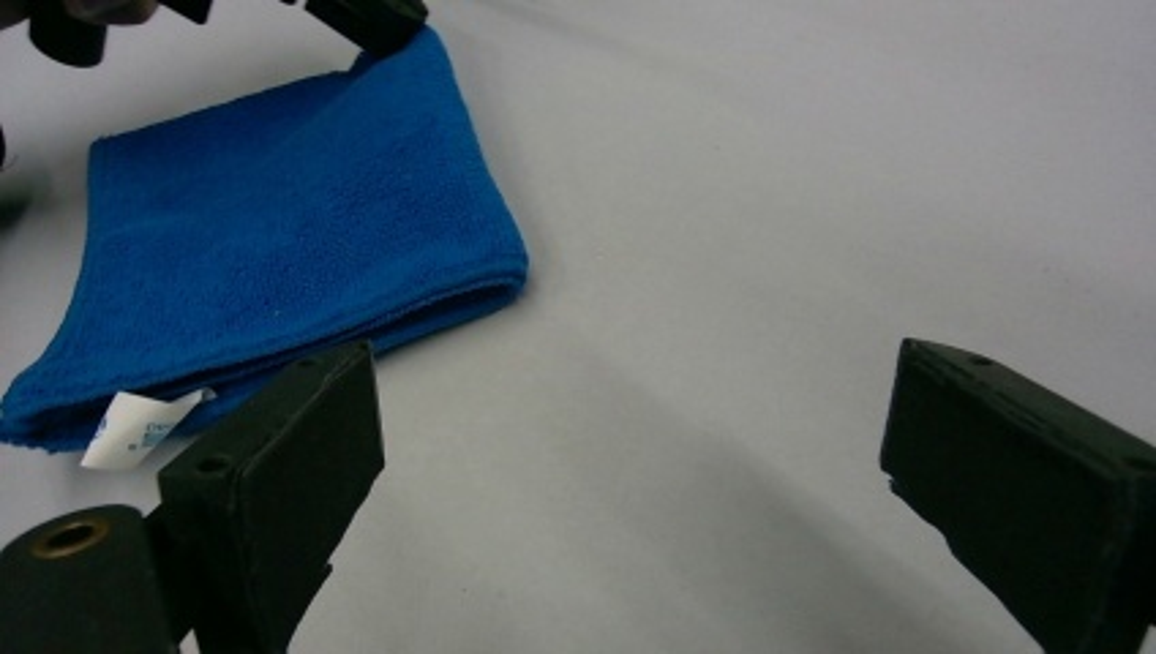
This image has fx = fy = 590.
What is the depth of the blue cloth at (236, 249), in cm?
19.1
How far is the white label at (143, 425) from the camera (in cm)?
16.1
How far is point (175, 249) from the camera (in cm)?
20.7
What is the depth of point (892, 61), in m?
0.21
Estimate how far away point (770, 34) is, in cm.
23.8
